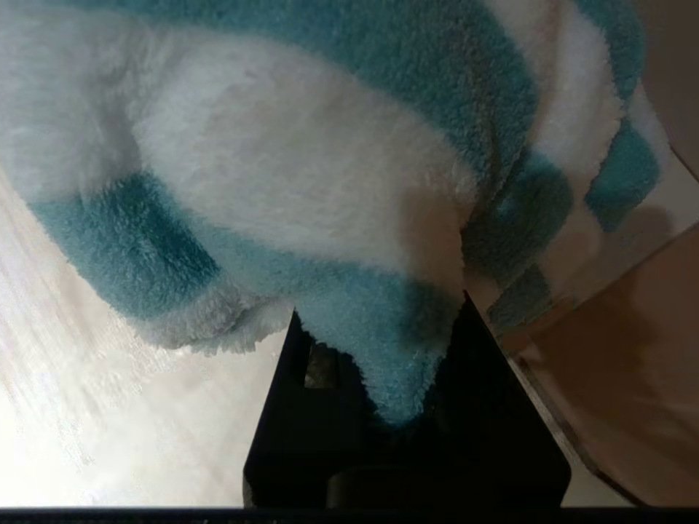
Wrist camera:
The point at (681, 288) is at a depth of 0.21 m.
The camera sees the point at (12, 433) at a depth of 0.22 m.
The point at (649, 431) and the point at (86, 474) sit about 0.26 m from each other.
